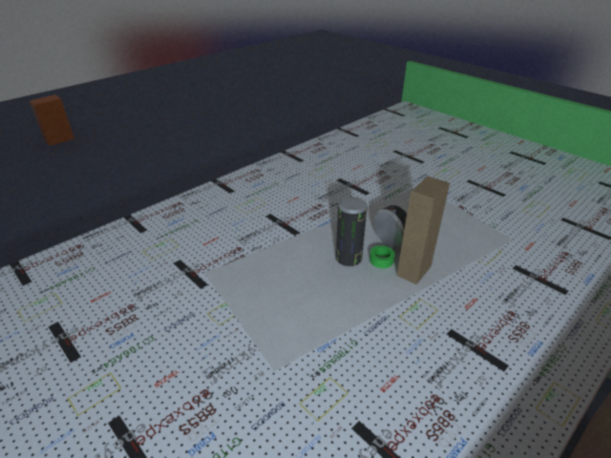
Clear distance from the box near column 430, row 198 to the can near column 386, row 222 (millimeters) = 18
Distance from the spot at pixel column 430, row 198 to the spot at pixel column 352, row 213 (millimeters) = 138
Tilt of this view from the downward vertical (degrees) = 53
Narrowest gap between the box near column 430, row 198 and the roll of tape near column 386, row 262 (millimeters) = 22
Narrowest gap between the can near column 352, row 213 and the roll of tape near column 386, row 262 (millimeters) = 15
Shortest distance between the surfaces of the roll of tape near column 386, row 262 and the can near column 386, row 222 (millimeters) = 14
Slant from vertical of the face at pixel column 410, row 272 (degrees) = 0
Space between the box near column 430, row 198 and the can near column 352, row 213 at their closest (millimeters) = 74
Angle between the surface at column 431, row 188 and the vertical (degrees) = 90
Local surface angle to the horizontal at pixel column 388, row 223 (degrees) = 90
